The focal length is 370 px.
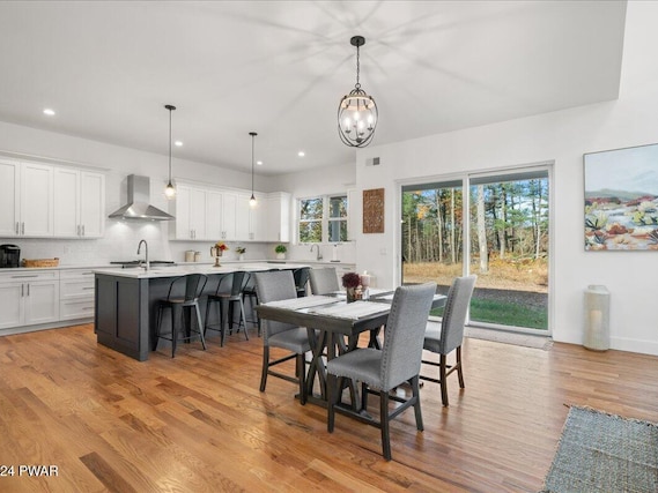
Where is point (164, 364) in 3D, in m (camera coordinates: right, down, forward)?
(-1.69, 1.22, 3.84)

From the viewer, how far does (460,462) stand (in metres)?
2.05

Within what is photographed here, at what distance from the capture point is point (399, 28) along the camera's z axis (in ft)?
9.26

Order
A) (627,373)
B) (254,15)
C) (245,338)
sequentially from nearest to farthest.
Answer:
(254,15) < (627,373) < (245,338)

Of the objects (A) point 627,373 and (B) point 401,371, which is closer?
(B) point 401,371

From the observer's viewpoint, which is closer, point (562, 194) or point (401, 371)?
point (401, 371)

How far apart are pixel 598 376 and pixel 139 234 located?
6.90 m

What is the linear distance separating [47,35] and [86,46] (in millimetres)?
257

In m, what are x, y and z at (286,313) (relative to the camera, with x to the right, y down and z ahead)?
(-0.30, 0.48, 2.63)

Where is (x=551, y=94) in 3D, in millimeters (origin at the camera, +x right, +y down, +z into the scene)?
(2495, -1713, 4023)

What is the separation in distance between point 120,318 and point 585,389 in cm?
474

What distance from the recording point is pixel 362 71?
3.54 metres

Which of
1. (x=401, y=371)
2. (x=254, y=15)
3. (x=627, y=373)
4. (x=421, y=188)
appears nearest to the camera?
(x=401, y=371)

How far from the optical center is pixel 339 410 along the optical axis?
7.81ft

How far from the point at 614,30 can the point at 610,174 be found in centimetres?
190

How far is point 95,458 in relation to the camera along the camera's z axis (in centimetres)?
213

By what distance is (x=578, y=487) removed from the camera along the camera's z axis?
1.82 metres

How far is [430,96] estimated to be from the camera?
13.5 feet

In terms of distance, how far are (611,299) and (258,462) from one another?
4.33 m

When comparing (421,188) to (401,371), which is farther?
(421,188)

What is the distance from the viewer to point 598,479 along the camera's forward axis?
6.14 ft

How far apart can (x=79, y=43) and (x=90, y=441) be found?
3.12 metres

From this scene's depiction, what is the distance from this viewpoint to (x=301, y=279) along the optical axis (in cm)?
597
